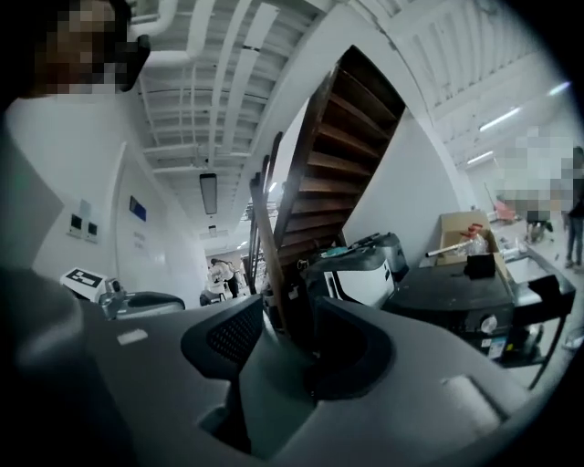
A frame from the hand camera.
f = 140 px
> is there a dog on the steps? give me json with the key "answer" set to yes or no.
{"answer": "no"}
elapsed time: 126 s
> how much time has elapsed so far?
126 seconds have elapsed so far.
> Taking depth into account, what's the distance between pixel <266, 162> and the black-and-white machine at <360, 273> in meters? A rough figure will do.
1.5
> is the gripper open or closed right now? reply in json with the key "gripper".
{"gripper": "open"}
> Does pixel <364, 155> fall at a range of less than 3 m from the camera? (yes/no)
yes
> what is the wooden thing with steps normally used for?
it's used for walking up and down between floors.
